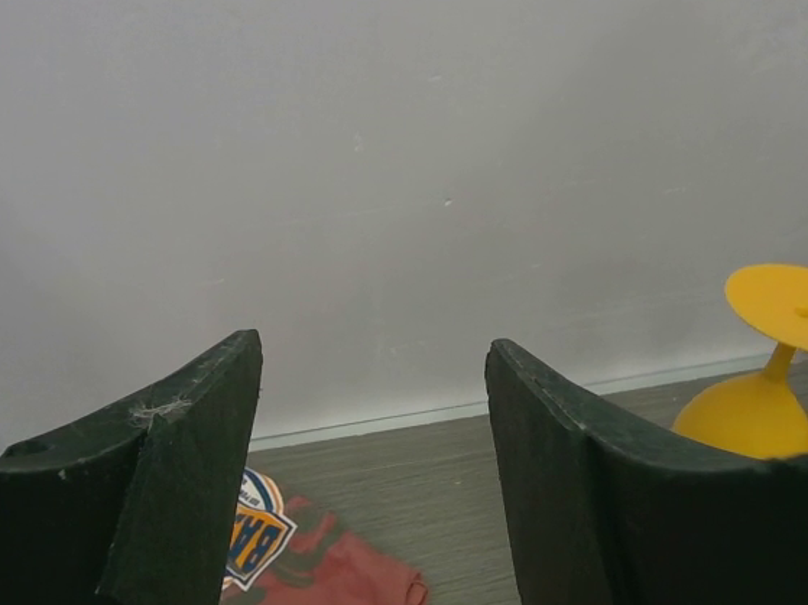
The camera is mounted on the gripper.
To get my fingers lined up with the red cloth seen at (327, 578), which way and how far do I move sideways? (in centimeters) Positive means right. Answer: -3.9
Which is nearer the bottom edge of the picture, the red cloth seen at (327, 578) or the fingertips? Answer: the red cloth seen at (327, 578)
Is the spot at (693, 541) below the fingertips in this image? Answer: yes
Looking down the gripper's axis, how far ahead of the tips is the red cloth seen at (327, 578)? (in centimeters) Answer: 1.6
